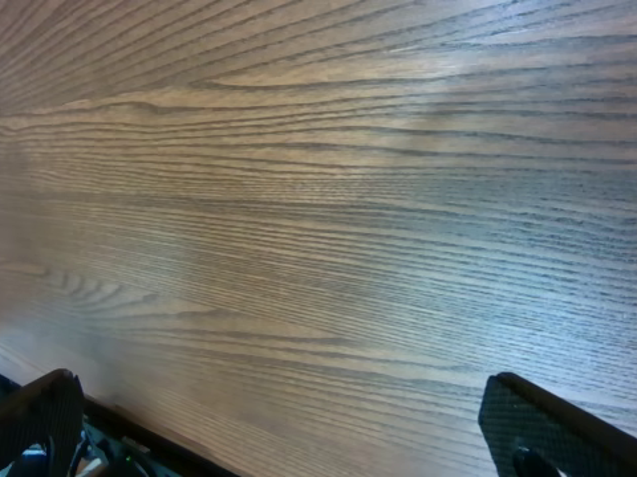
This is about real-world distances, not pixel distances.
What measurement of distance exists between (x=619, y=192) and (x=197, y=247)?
0.246m

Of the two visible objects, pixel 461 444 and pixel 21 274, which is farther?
pixel 21 274

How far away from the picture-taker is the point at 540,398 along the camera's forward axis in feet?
0.265

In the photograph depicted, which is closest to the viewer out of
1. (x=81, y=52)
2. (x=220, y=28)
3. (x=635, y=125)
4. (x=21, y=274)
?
(x=635, y=125)

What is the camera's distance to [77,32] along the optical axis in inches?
10.99

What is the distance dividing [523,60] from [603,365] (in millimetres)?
140

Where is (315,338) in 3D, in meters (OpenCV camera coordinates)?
(-0.003, 0.067, 0.290)

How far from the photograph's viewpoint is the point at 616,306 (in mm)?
193

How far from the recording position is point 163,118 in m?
0.273

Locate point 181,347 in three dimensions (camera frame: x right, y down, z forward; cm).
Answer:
(-12.4, 9.9, 37.9)

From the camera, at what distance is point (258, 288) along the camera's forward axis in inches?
11.67

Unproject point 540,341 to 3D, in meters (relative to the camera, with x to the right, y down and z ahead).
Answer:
(0.106, 0.049, 0.215)

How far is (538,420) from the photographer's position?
79 millimetres

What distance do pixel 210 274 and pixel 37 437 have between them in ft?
0.796

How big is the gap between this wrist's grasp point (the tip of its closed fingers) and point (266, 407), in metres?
0.280

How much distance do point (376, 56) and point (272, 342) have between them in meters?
0.205

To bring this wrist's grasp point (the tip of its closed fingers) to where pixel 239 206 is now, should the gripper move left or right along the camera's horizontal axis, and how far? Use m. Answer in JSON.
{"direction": "left", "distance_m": 0.043}

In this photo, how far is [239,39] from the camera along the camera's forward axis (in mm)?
224

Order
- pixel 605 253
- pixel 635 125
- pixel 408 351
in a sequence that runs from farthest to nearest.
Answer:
pixel 408 351, pixel 605 253, pixel 635 125

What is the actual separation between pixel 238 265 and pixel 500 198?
17.3cm

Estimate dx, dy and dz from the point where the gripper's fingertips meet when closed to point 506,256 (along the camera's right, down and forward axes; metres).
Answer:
(0.094, -0.026, 0.111)

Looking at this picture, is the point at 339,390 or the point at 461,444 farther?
the point at 339,390

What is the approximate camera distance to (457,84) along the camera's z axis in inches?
7.30

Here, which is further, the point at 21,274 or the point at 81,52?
the point at 21,274

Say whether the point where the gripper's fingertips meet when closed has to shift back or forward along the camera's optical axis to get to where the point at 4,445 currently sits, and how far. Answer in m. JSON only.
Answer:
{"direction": "back", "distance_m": 0.029}

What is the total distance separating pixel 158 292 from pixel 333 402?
17.2 cm

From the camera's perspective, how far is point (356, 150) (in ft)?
0.719
